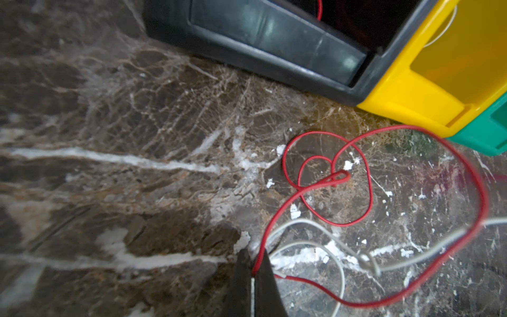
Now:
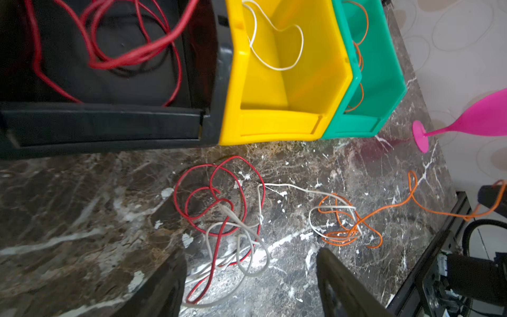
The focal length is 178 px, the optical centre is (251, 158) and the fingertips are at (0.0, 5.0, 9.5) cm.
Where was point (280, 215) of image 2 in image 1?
[383, 218]
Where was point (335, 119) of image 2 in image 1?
[480, 117]
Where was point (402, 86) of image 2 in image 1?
out of view
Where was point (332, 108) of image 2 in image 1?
[488, 101]
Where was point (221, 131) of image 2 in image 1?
[374, 87]
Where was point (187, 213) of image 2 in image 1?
[299, 180]
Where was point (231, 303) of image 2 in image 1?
[328, 307]
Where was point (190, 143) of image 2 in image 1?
[338, 90]
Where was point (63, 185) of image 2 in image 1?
[190, 105]
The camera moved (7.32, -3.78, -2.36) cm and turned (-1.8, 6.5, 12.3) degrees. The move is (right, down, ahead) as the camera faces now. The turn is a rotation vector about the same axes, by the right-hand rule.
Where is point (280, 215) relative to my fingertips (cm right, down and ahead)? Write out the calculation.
Match in image 1: (383, 218)
Lens distortion: small
With the camera's turn undone = (383, 218) rotated by (1.8, -6.5, -12.3) degrees = (361, 183)
Disparity in x = 361 - 280 = 81 px
Pixels from centre = 361 - 251 = 110 px
Depth = (focal length × move right - pixels from centre × move ahead) / disparity = (178 × 7.32 - 110 × (-2.36)) / 81 = (1302.96 - (-259.6)) / 81 = 1562.56 / 81 = 19.3 cm
Right of the camera ≈ 3.1 cm
Down from the camera ≈ 5.9 cm
From the fingertips = (right, down, depth) - fingertips = (3.1, 5.9, 19.3) - (0.0, 5.0, 9.5) = (3.1, 0.9, 9.8) cm
Between the fingers? no
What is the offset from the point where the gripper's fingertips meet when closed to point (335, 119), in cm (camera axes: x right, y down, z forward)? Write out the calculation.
Match in image 1: (480, 117)
Lens distortion: small
With the camera's turn undone = (480, 117) rotated by (1.8, -6.5, -12.3) degrees = (423, 76)
Disparity in x = 423 - 335 = 88 px
Pixels from centre = 423 - 251 = 172 px
Depth = (focal length × move right - pixels from centre × move ahead) / disparity = (178 × 7.32 - 172 × (-2.36)) / 88 = (1302.96 - (-405.92)) / 88 = 1708.88 / 88 = 19.4 cm
Right of the camera ≈ 9.2 cm
Down from the camera ≈ -4.0 cm
From the fingertips = (right, down, depth) - fingertips = (9.2, -4.0, 19.4) - (0.0, 5.0, 9.5) = (9.2, -9.0, 9.9) cm
Between the fingers? no
